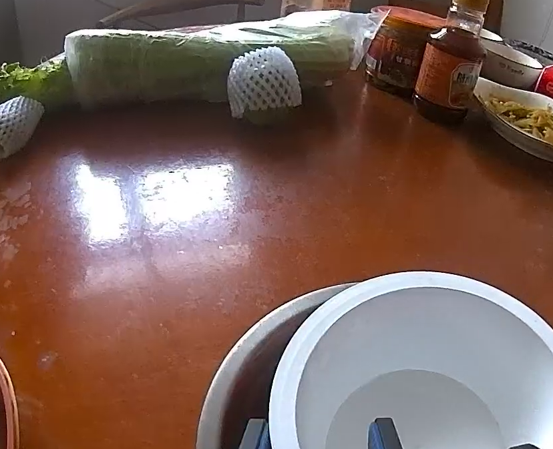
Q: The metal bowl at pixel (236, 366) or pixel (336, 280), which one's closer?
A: The metal bowl at pixel (236, 366) is the nearer one.
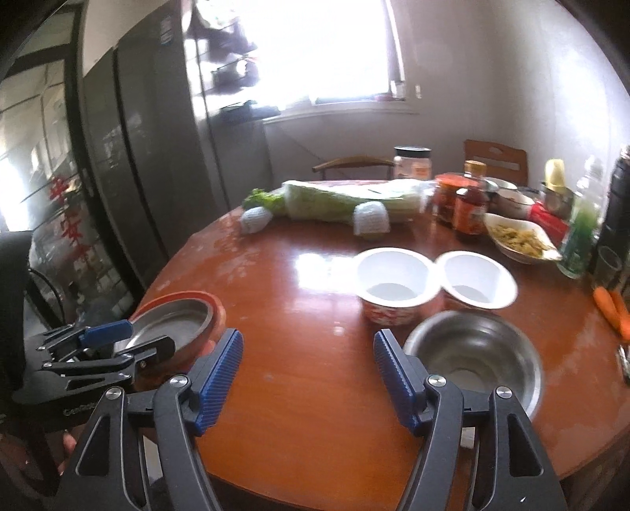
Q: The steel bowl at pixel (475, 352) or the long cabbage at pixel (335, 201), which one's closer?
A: The steel bowl is the nearer one.
